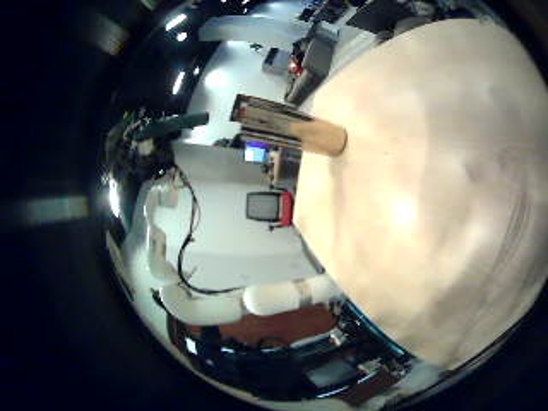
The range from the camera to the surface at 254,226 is 2.022 metres.
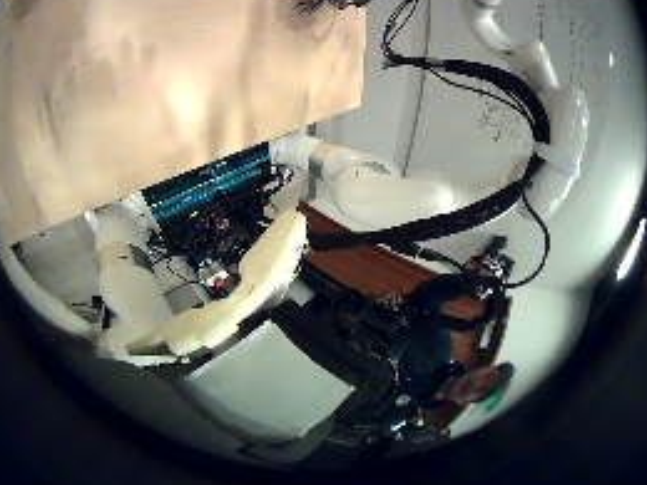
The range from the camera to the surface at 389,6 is 0.406 metres.
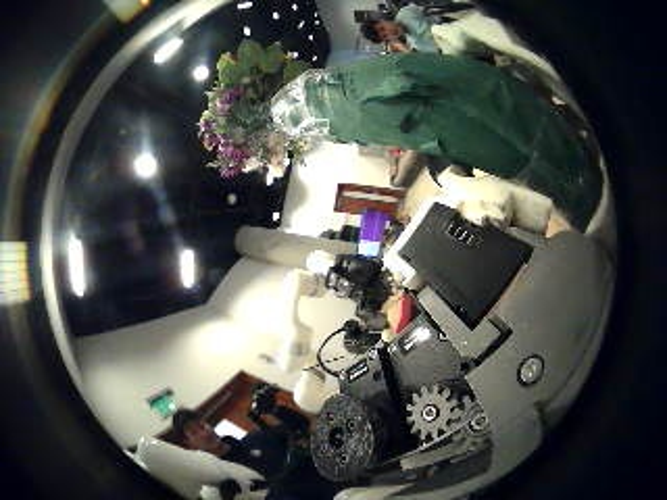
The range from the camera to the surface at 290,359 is 0.433 metres.
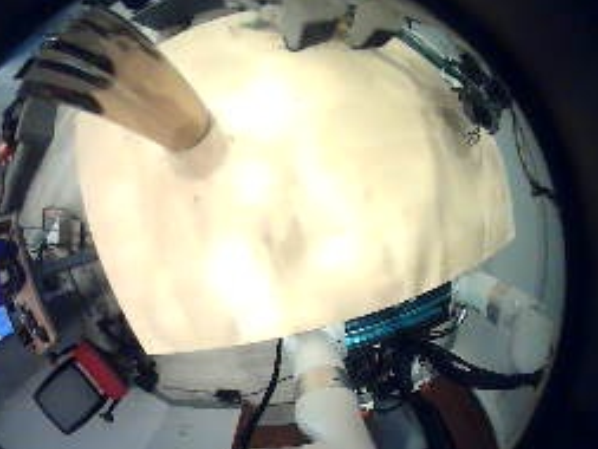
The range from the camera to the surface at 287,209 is 0.291 metres.
